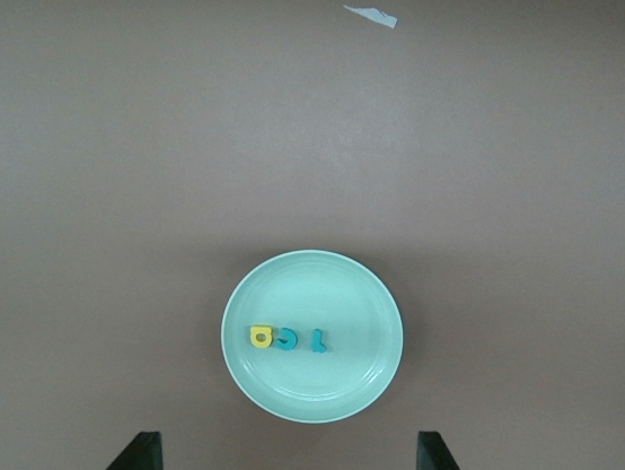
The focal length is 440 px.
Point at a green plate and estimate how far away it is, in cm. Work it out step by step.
Location: (300, 293)
Edges: (249, 273), (375, 399)
Apparent size = sqrt((375 - 249)^2 + (399 - 273)^2) = 178 px
Physical size ≈ 19.8 cm
Depth = focal length * physical size / apparent size = 440 * 19.8 / 178 = 48.9 cm
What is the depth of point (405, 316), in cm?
49.3
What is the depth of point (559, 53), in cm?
43.3
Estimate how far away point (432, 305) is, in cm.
48.9
